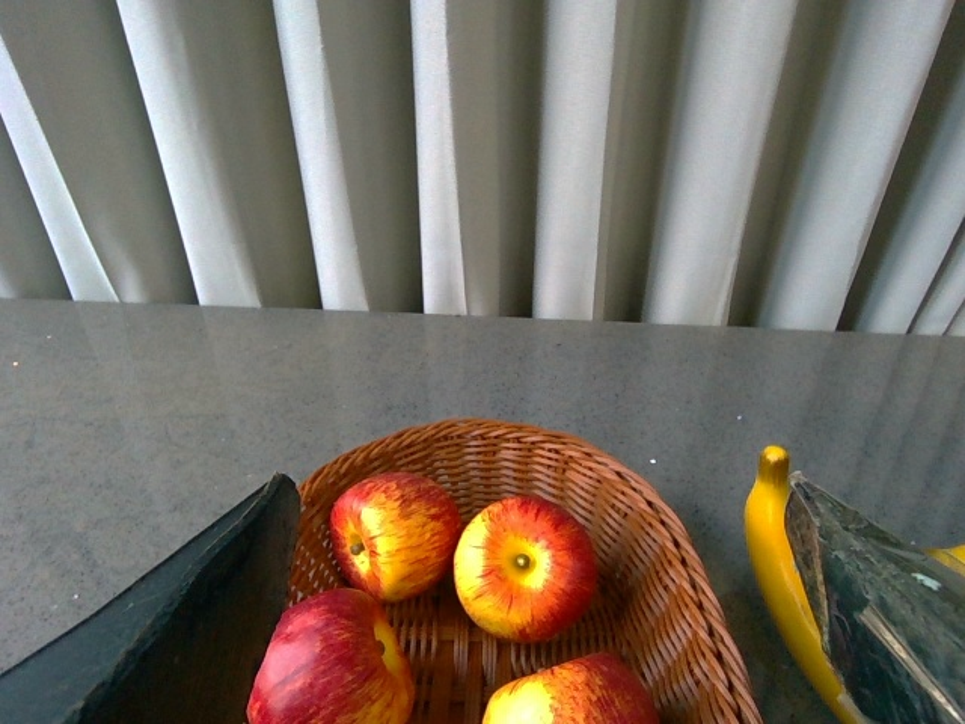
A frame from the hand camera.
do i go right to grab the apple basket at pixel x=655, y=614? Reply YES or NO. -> YES.
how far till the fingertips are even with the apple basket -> 125 millimetres.
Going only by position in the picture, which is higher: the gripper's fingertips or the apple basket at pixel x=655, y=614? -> The gripper's fingertips.
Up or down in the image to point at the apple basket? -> Down.
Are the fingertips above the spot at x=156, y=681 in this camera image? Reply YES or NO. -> YES.
